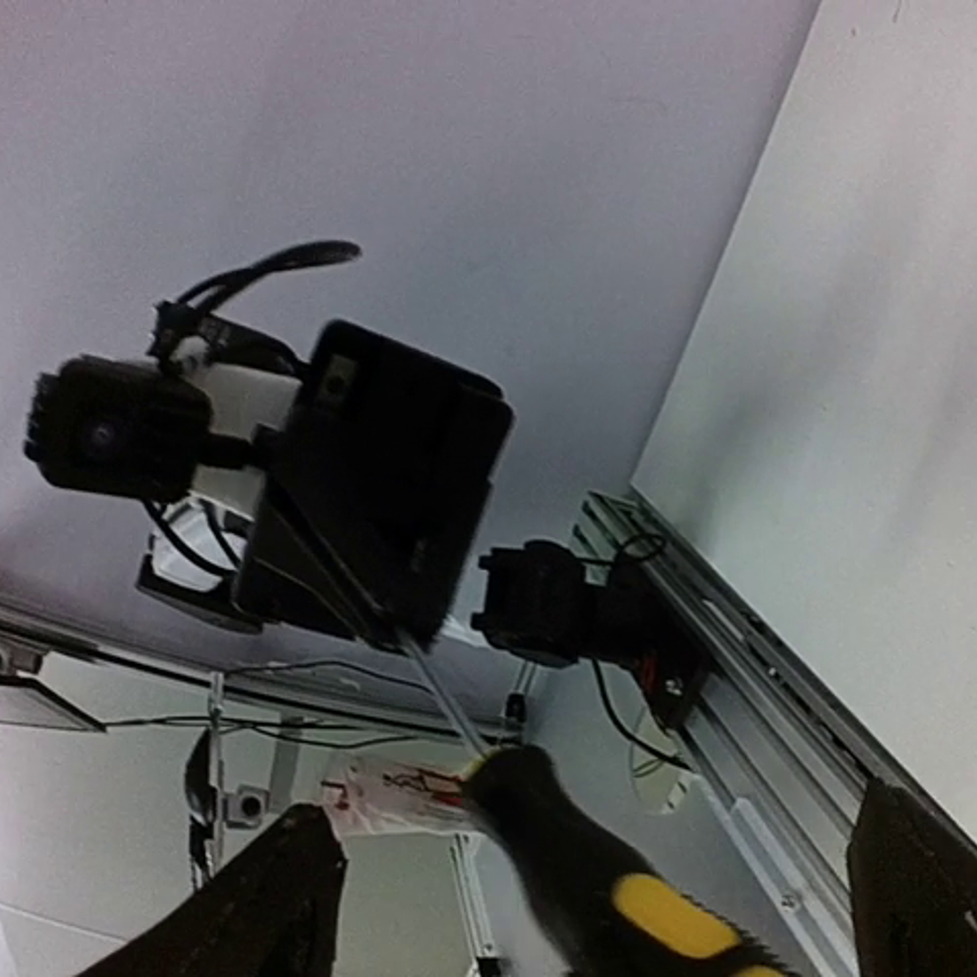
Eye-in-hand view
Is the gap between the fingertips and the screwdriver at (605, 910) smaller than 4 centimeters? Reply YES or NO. YES
